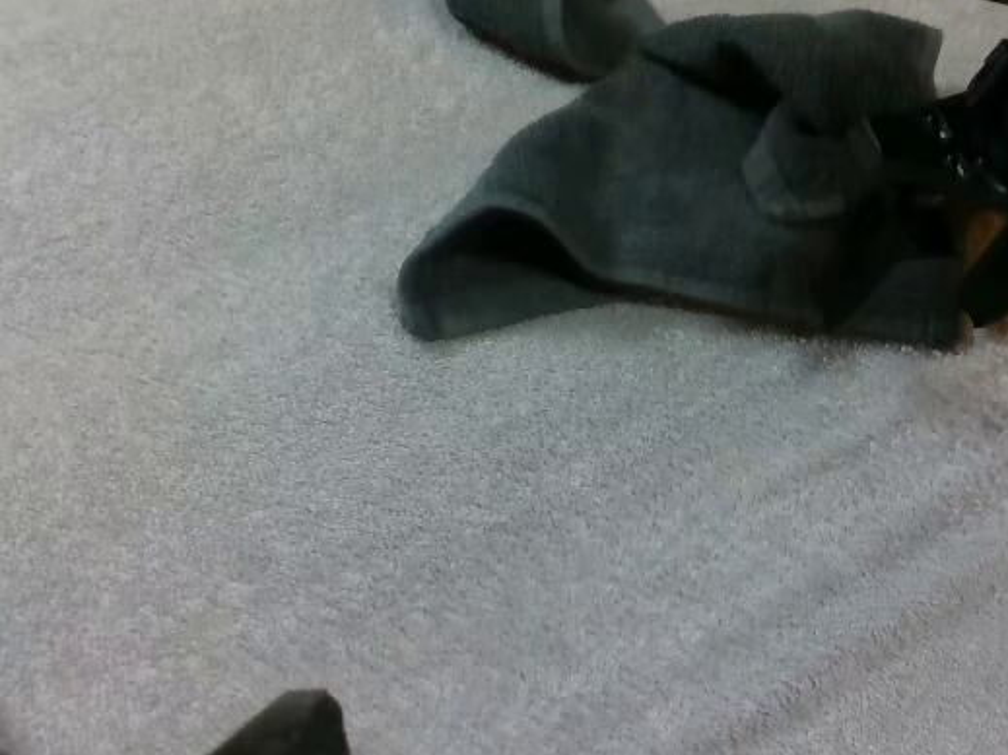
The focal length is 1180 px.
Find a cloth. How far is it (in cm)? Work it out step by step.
Location: (688, 181)
Edge pixels: (678, 301), (681, 24)
Span in pixels = √((681 - 678)² + (301 - 24)²) = 277 px
Actual span ≈ 11.5 cm
Distance = focal length · actual span / span in pixels = 1180 · 11.5 / 277 = 49.0 cm
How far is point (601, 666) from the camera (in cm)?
38.9
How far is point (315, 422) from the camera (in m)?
0.424
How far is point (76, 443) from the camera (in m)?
0.407
